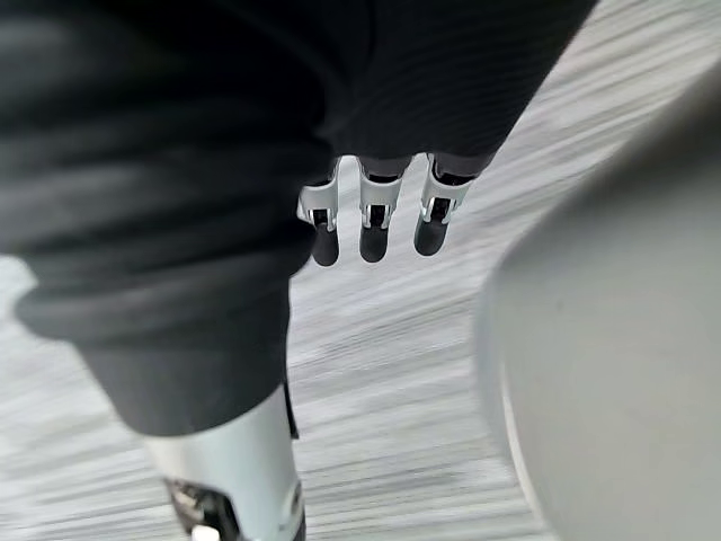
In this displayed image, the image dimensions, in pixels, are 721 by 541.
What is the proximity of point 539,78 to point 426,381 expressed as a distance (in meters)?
0.50

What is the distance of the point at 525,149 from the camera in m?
0.53

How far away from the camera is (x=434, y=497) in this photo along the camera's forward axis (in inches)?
19.21

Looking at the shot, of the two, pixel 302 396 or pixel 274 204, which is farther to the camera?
pixel 302 396

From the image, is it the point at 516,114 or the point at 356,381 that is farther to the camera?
the point at 356,381

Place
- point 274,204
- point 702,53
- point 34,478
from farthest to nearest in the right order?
point 34,478, point 702,53, point 274,204

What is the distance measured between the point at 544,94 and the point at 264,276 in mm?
660

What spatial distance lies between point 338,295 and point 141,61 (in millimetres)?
568

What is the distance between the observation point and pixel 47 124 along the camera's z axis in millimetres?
43

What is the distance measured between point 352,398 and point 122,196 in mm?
550

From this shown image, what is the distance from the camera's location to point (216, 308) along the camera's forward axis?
63 mm

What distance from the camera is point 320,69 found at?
2.23 inches

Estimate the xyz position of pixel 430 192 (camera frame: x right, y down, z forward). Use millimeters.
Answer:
(34, -40, 148)

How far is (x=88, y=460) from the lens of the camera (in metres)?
0.74

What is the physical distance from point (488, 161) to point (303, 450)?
57.2 cm

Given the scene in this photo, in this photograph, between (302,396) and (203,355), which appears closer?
(203,355)

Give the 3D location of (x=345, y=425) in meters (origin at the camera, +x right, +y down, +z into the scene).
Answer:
(-0.010, 0.231, 0.554)

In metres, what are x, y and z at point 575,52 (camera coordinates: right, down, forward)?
(0.362, -0.376, 0.544)

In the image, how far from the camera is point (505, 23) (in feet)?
0.19

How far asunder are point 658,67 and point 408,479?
2.339 feet

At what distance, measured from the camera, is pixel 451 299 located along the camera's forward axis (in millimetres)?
537

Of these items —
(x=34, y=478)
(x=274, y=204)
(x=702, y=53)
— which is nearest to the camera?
(x=274, y=204)

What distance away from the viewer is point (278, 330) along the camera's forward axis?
75 millimetres
